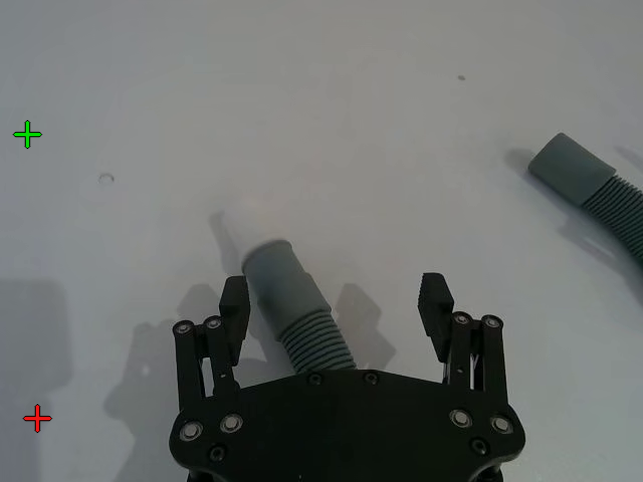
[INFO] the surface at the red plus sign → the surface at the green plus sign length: 0.131 meters
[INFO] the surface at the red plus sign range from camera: 0.135 meters
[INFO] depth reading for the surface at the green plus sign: 0.186 meters
